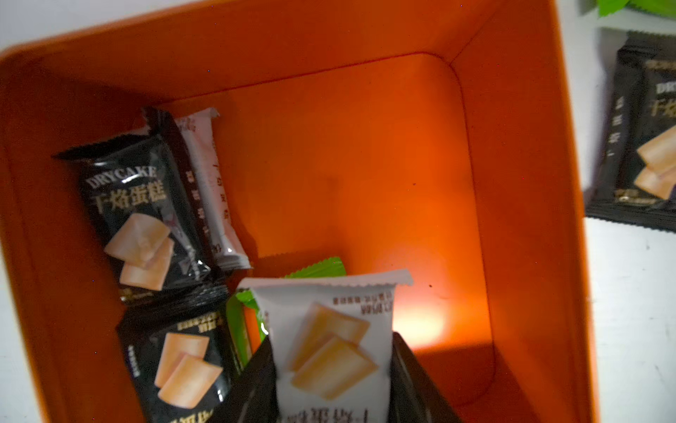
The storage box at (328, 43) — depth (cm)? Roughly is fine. around 10 centimeters
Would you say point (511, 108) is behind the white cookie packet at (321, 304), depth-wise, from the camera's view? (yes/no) yes
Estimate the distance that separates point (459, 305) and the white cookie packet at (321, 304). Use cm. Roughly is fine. around 10 centimeters
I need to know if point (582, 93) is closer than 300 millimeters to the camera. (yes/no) yes
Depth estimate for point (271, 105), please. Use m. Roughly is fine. around 0.13 meters
